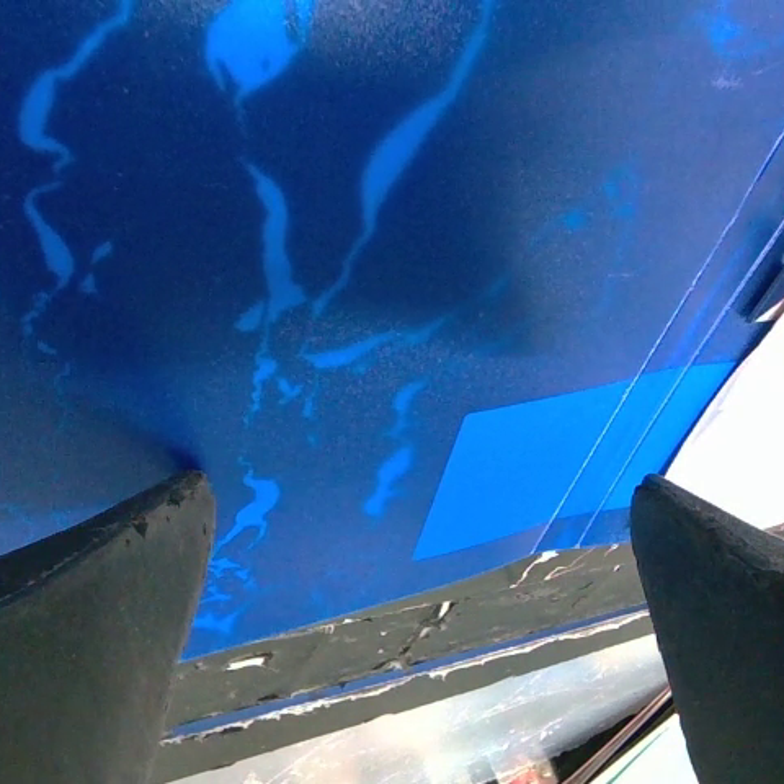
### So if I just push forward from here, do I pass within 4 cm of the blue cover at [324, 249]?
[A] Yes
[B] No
B

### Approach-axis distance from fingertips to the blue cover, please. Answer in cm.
1.1 cm

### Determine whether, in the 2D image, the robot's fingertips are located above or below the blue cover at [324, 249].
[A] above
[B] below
B

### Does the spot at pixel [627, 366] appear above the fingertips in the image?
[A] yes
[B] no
A

